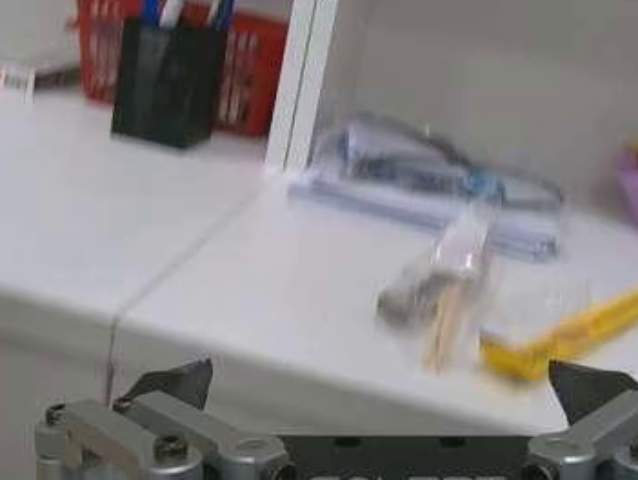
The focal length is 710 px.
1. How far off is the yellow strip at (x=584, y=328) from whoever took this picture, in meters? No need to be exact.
Its depth is about 0.43 meters.
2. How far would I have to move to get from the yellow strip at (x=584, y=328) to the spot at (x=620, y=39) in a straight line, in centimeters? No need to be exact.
I get 49 centimeters.
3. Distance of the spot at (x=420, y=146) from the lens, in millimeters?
656 millimeters or so.
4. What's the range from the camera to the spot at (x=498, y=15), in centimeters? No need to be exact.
The depth is 80 centimeters.
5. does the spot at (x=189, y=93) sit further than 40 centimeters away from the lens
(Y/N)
Y
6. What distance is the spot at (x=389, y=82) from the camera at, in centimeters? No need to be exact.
85 centimeters or so.
